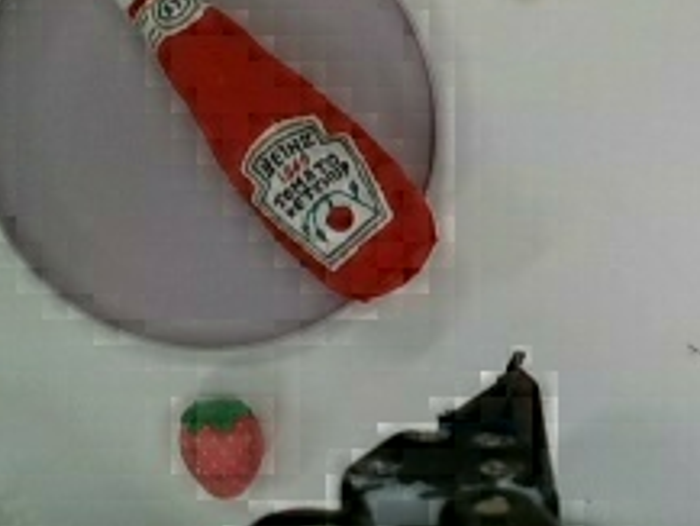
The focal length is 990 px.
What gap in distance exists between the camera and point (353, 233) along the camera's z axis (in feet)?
1.562

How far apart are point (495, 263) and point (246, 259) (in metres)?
0.137

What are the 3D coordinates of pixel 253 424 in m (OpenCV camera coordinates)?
(-0.052, 0.088, 0.561)

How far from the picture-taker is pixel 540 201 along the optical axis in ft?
1.792

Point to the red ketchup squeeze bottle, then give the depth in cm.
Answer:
[285, 159], 48.0 cm

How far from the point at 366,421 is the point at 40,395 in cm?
17.9

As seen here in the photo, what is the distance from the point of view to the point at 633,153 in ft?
1.778

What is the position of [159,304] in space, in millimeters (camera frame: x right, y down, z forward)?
(-103, 23, 565)

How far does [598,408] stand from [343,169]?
0.657 feet

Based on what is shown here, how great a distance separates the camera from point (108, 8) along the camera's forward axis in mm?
544

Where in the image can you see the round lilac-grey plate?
(56, 179)

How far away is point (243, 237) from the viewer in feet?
1.829

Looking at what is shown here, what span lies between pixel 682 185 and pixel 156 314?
29.9cm

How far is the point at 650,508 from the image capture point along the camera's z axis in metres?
0.538

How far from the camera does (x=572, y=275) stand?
0.545m

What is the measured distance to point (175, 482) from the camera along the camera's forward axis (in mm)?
573
